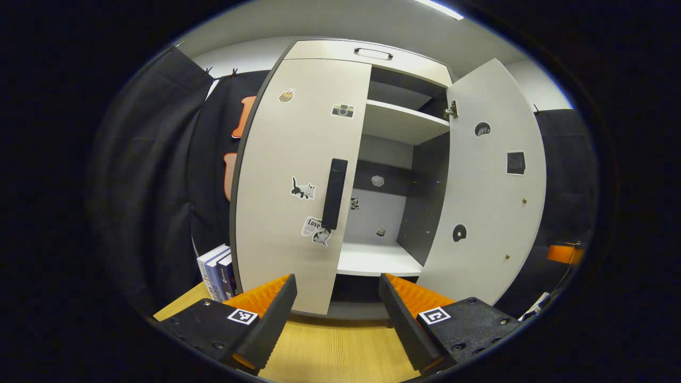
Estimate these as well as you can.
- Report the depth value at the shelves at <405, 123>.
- It's 40.6 cm away.
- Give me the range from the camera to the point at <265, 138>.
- It's about 33.7 cm away.
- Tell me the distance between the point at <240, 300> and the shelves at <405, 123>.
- Estimated: 51.0 cm.
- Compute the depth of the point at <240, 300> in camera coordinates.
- The point at <240, 300> sits about 8.0 cm away.
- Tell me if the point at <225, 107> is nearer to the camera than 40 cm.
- no
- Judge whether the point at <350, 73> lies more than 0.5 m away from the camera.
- no
